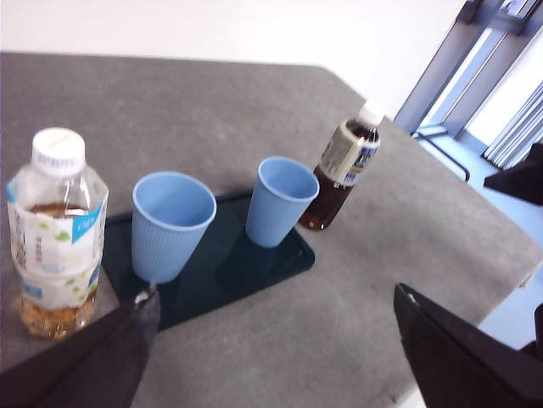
Q: What is the distance that the fingertips are from the bottle at [57, 195]?
A: 211 millimetres
Q: Estimate the straight-line distance from the gripper tips to the tray at [229, 268].
A: 376 millimetres
